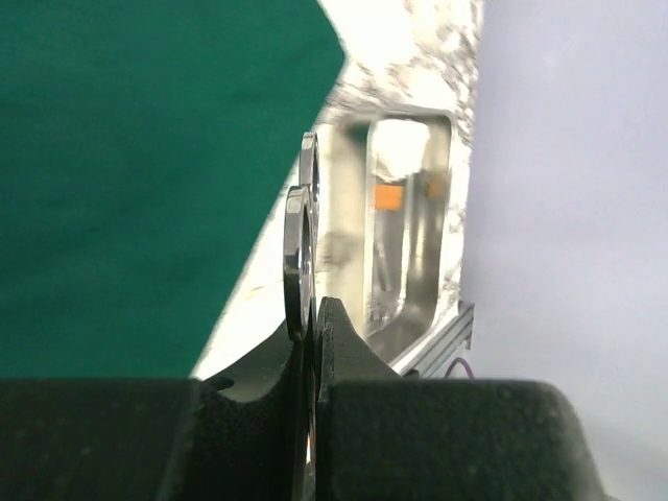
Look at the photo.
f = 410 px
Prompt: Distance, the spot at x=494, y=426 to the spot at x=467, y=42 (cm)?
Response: It's about 57.4 cm.

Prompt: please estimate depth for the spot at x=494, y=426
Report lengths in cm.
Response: It's about 3.1 cm away.

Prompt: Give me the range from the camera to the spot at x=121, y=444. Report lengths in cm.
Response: It's 3.0 cm away.

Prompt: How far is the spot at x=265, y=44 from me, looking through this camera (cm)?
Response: The spot at x=265, y=44 sits about 25.2 cm away.

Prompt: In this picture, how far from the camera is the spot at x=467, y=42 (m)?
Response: I'd estimate 0.509 m.

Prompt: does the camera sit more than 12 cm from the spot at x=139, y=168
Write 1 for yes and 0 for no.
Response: 1

